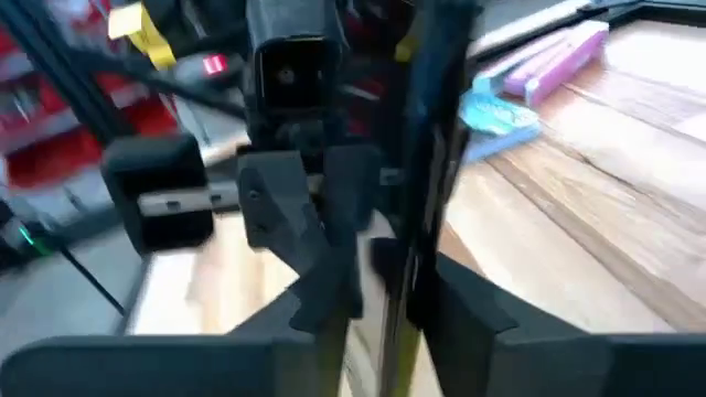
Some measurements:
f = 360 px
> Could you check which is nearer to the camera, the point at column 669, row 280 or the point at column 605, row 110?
The point at column 669, row 280
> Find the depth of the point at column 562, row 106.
40.8 cm
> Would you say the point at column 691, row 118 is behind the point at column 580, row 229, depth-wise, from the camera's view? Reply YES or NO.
YES
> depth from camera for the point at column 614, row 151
32.9 cm
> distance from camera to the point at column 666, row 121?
33.9 cm
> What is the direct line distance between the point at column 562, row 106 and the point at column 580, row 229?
20.0 cm
